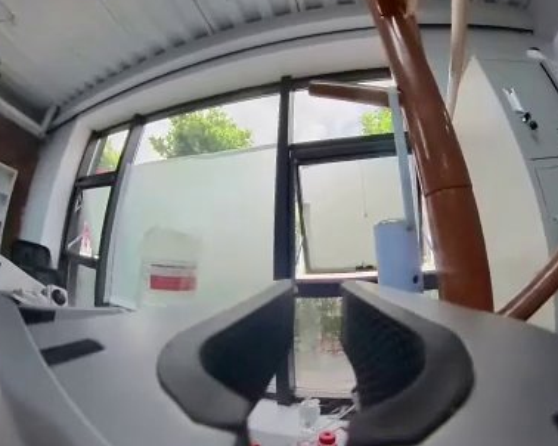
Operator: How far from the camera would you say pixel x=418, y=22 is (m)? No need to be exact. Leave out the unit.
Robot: 0.96
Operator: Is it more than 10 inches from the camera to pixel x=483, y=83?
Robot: yes
